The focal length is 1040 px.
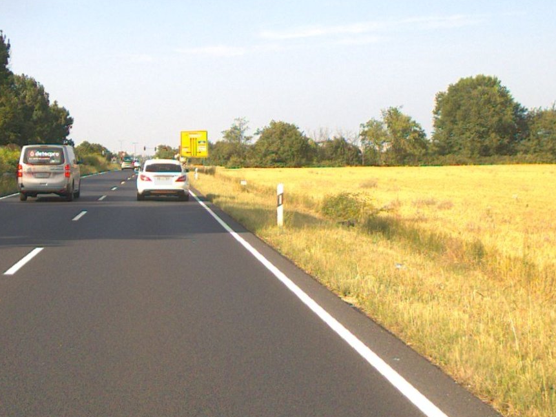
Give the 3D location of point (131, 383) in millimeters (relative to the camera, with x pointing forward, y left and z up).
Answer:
(7202, 1013, -1155)

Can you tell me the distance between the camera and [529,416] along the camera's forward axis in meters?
6.53

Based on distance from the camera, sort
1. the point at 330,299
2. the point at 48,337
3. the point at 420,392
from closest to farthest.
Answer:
1. the point at 420,392
2. the point at 48,337
3. the point at 330,299

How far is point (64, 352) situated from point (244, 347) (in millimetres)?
1480

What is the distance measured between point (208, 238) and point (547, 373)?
43.1ft

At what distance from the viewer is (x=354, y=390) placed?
23.6ft

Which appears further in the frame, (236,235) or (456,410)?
(236,235)

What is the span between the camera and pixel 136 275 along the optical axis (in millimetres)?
13813

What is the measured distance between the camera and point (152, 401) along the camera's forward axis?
680 centimetres

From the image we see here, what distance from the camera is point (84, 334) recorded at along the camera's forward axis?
9273 millimetres

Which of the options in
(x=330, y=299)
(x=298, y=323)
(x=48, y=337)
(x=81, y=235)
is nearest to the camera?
(x=48, y=337)

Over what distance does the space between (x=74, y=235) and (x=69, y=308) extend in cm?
999

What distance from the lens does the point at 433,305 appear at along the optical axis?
11.4m

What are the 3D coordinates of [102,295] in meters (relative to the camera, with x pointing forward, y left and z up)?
(11.55, 1.96, -0.93)

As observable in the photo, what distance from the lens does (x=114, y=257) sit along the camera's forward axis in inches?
630

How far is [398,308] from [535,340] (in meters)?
1.95

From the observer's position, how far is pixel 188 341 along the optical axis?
29.8 ft

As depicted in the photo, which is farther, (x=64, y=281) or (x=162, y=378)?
(x=64, y=281)

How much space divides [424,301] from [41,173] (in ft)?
79.0

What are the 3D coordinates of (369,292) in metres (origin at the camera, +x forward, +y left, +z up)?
(11.82, -1.01, -0.89)

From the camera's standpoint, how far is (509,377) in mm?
7397

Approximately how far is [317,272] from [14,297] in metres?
4.77
